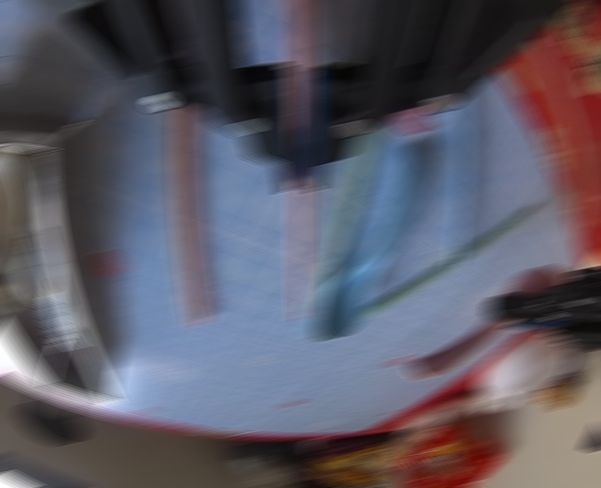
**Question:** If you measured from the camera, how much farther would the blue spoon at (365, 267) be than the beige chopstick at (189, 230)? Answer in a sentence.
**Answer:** The blue spoon at (365, 267) sits 2.7 centimetres further back.

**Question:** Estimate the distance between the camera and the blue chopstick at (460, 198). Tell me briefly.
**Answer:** Around 17.0 centimetres.

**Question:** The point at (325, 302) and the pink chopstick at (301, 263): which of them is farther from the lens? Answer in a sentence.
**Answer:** That would be the point at (325, 302).

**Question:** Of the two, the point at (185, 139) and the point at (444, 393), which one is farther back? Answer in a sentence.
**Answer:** The point at (444, 393) sits farther back.

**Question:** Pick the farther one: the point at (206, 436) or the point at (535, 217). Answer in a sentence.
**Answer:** I'd go with the point at (206, 436).

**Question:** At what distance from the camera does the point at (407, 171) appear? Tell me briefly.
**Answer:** Approximately 13.7 centimetres.

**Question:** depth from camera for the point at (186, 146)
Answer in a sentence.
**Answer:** The point at (186, 146) sits about 12.1 centimetres away.

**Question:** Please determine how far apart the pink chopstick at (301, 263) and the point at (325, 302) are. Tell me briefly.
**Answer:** Approximately 4.3 centimetres.

